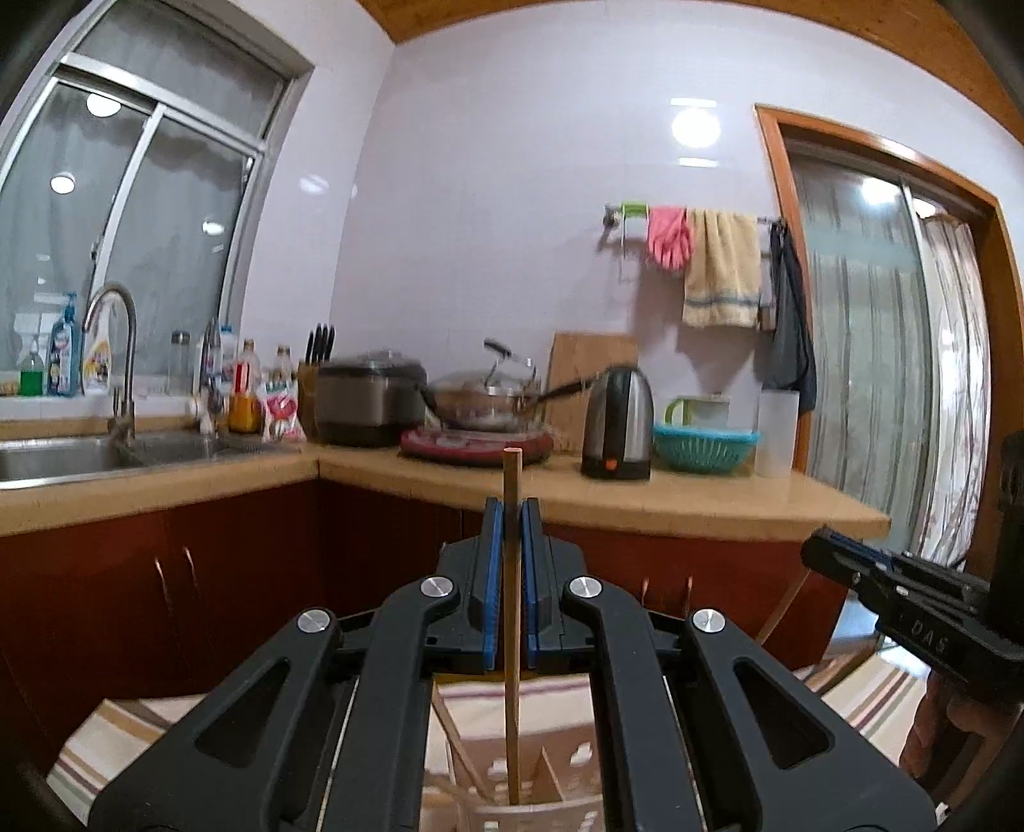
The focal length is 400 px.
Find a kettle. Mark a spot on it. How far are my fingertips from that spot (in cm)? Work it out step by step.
Where the fingertips would meet: at (512, 516), depth ≈ 13.1 cm
Kettle: at (620, 411), depth ≈ 72.7 cm
Ahead = object depth - fingertip depth = 72.7 - 13.1 = 59.6 cm
Right of the fingertips ≈ 20.2 cm
Down from the fingertips ≈ -3.8 cm
Straight-line distance = sqrt(ahead^2 + right^2 + down^2) = sqrt(59.6^2 + 20.2^2 + (-3.8)^2) = 63.0 cm
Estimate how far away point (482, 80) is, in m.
1.26
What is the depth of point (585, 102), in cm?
113.4
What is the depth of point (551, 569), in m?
0.09
